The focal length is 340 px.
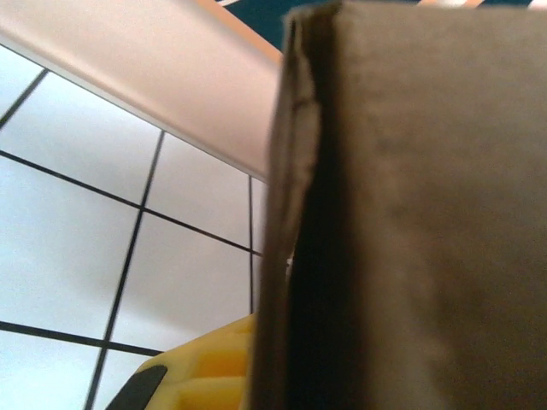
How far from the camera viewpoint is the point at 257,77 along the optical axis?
322 mm

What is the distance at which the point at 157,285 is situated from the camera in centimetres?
22.4

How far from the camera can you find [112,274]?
0.686 ft

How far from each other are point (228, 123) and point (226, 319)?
0.203 meters

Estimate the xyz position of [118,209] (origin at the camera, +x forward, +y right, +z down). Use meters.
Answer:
(0.238, -0.108, 0.002)

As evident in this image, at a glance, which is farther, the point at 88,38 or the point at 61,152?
the point at 88,38

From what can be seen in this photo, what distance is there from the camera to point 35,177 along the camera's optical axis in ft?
0.698

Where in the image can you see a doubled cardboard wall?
(427, 213)

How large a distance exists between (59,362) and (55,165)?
128mm

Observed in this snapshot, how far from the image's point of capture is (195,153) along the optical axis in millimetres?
328

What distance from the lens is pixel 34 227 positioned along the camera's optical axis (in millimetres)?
195

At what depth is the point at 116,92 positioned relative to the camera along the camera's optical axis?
307mm

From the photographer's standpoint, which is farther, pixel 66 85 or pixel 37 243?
pixel 66 85

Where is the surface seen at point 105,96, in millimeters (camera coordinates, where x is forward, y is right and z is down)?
(294, -146, -97)

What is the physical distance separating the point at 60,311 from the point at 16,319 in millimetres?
19

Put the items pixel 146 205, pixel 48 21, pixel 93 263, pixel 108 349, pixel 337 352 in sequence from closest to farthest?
pixel 337 352 → pixel 108 349 → pixel 93 263 → pixel 146 205 → pixel 48 21

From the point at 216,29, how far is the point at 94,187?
0.168 meters

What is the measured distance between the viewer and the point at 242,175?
0.356 meters
